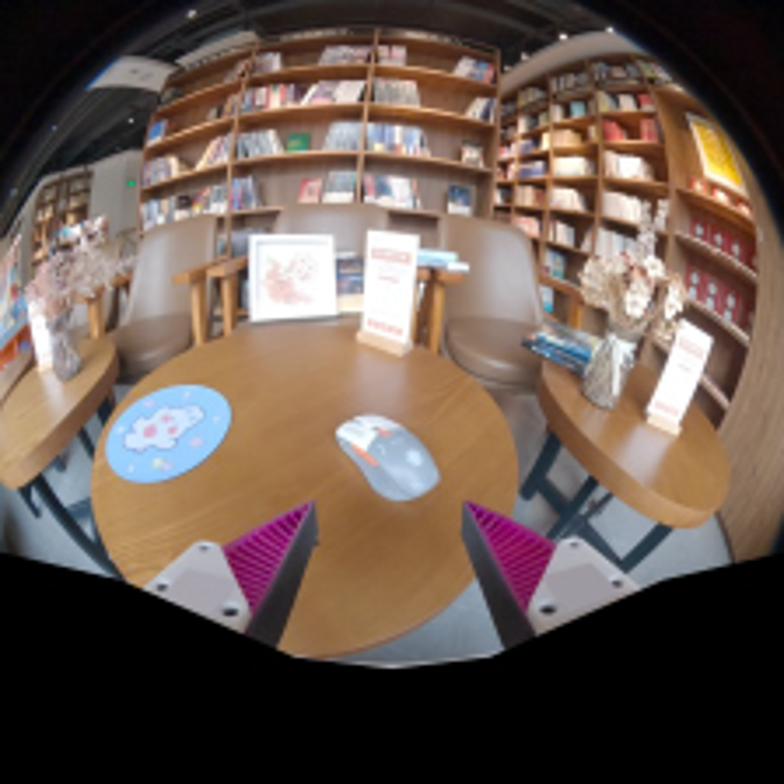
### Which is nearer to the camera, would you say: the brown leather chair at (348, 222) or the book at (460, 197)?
It's the brown leather chair.

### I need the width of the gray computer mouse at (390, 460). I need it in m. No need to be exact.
About 0.07m, judging by the image.

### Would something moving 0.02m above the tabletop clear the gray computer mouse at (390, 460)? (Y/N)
N

